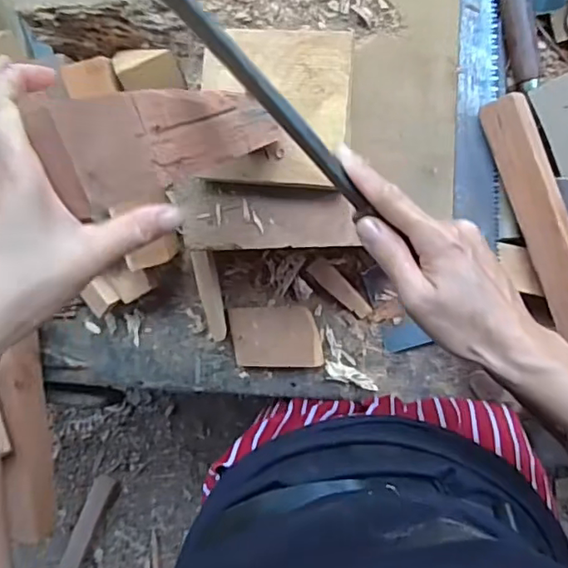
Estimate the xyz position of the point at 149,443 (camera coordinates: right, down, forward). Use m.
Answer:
(-0.345, 0.412, 1.489)

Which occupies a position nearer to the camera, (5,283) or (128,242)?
(5,283)

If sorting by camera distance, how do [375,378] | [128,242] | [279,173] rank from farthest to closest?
[375,378]
[279,173]
[128,242]

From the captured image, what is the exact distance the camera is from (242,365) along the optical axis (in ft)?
2.318

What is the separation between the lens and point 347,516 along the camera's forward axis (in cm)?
28.3

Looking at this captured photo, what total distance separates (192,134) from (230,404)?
1137mm

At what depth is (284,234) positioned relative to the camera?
532mm

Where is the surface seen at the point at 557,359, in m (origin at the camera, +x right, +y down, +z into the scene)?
(0.163, 0.045, 0.319)

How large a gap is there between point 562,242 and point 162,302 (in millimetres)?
486

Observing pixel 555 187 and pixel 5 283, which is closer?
pixel 5 283

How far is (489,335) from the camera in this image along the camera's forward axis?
327 mm

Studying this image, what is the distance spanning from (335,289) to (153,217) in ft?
1.316

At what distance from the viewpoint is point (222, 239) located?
54.4 cm

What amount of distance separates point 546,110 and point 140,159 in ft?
1.526

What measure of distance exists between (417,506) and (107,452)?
1379mm

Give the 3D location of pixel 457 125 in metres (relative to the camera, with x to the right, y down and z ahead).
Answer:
(0.198, -0.180, 0.611)

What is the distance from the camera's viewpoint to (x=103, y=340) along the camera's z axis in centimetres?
75.6

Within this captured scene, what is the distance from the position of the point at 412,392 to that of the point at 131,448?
40.48 inches

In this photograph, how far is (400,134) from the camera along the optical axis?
56.5 centimetres

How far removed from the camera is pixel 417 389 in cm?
68.3

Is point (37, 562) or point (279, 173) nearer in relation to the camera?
point (279, 173)

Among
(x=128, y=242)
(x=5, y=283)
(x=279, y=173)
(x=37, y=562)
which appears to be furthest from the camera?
(x=37, y=562)

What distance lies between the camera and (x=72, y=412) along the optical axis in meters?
1.519
